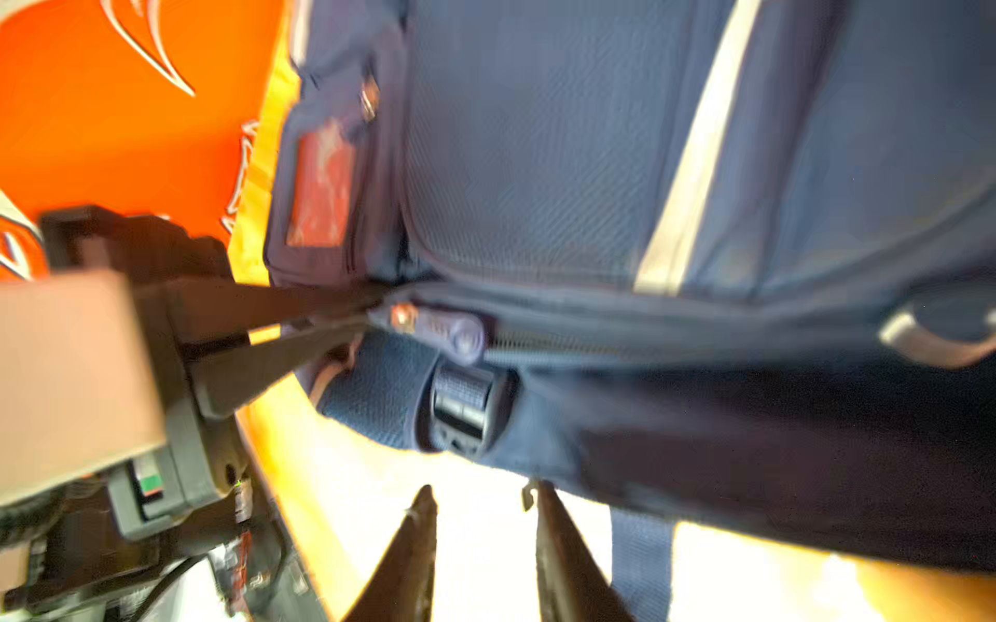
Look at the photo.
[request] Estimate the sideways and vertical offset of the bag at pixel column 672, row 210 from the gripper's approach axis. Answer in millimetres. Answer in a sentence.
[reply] To line the gripper up with the bag at pixel column 672, row 210 in its own frame, it should move 45 millimetres right and 68 millimetres up.
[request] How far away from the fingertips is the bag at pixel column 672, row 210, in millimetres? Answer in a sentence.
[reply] The distance separating the bag at pixel column 672, row 210 from the fingertips is 84 millimetres.
